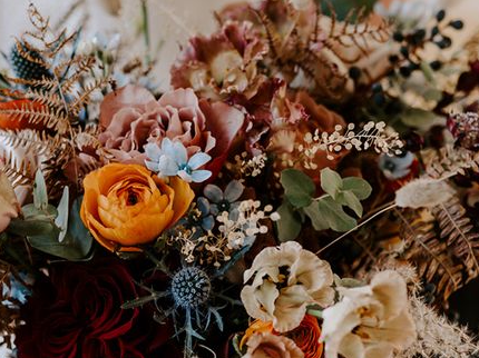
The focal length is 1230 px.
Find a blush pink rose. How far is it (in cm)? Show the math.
Pixel: (169, 121)
Endpoints: (100, 119), (242, 129)
Apparent size = √((242 − 100)² + (129 − 119)²) = 142 px
Actual size ≈ 7.8 cm
Depth = focal length × actual size / apparent size = 1230 × 7.8 / 142 = 67.6 cm
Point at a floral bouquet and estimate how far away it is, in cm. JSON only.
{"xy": [209, 235], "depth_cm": 67.3}
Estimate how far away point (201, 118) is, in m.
0.68
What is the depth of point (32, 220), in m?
0.68
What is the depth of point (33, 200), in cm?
68.5
